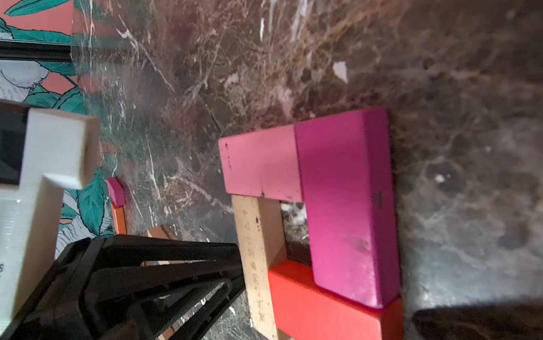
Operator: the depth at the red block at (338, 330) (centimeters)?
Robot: 10.2cm
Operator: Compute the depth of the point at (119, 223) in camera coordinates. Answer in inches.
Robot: 20.1in
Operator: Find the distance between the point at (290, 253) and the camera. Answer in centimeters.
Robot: 14.2cm
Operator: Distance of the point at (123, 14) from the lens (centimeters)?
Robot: 29.0cm
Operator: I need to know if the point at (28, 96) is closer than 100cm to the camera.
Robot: yep
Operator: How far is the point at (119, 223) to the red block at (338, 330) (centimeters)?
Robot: 51.7cm
